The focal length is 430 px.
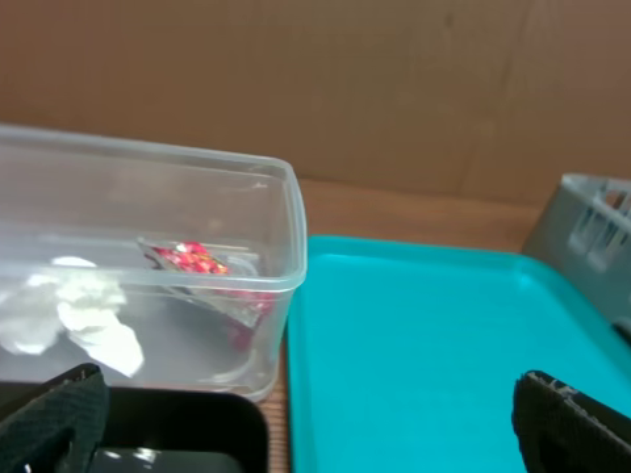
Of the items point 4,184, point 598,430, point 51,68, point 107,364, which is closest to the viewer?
point 598,430

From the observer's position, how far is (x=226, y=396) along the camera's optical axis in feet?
0.76

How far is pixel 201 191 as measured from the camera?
15.18 inches

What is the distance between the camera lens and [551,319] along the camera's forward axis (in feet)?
1.37

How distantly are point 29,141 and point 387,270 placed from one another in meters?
0.34

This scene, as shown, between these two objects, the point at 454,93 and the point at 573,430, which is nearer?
the point at 573,430

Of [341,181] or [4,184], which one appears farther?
[341,181]

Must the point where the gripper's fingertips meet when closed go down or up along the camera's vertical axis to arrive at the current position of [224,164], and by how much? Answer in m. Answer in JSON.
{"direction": "up", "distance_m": 0.096}

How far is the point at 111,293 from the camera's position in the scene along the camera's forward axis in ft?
0.77

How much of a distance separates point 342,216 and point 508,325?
0.748 feet

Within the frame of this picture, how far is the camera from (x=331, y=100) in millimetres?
563

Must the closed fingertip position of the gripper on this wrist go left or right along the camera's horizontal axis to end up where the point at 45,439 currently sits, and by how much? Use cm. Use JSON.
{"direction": "left", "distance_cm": 4.6}

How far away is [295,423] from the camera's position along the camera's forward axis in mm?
256

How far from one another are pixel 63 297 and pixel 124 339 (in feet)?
0.16

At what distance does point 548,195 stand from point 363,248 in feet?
1.30

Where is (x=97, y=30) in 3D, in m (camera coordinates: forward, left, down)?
(0.496, 0.255, -0.241)

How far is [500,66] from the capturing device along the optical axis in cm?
56.0

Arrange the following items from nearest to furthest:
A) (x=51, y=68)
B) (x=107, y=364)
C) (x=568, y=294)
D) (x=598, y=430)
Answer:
(x=598, y=430) → (x=107, y=364) → (x=568, y=294) → (x=51, y=68)

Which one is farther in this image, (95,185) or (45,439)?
(95,185)

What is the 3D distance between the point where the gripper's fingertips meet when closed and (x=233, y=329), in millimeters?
186

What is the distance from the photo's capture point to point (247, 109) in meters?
0.56

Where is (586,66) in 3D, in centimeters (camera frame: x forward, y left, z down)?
(57.2, -36.6, -23.0)

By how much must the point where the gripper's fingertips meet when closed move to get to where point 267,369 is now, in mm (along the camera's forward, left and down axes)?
(192, 31, 56)

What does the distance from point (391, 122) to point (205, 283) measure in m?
0.44

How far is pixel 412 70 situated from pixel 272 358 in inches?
16.94

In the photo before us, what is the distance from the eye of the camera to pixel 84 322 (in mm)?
272

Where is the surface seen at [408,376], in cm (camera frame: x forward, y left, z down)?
(32.1, -7.0, 10.5)
